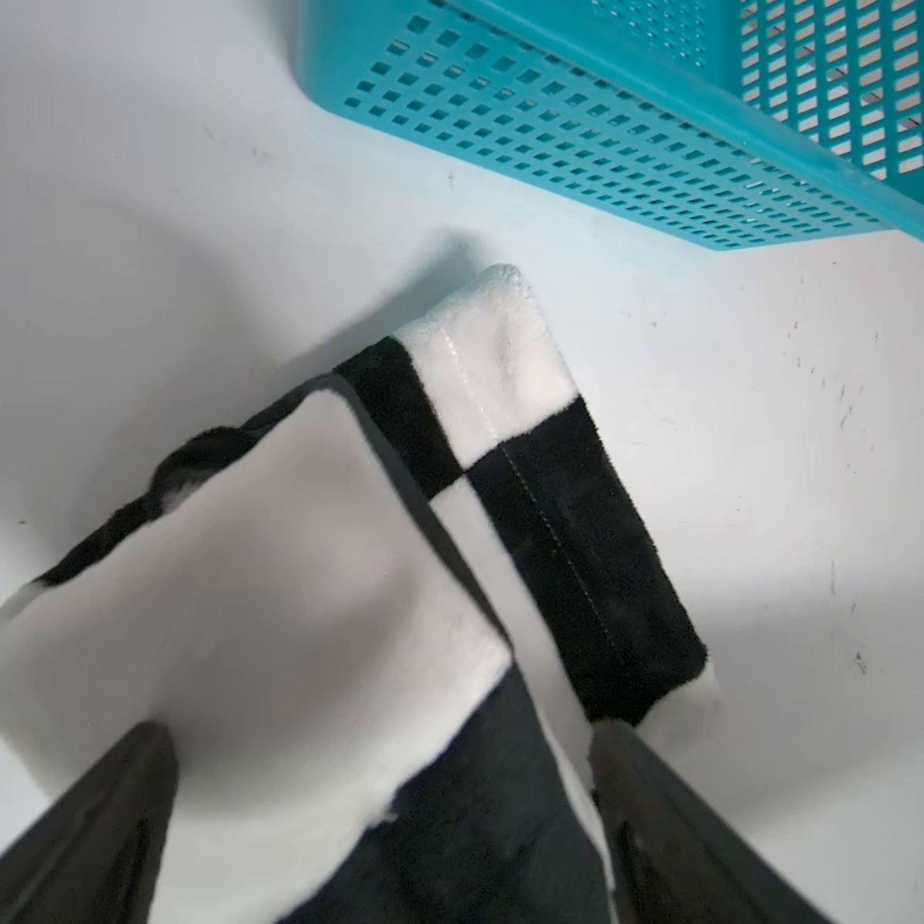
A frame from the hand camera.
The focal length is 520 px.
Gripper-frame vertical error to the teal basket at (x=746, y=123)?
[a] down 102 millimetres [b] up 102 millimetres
b
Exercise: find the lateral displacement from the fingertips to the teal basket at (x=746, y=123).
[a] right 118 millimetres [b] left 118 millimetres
a
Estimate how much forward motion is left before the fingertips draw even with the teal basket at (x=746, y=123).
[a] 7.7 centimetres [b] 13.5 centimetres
b
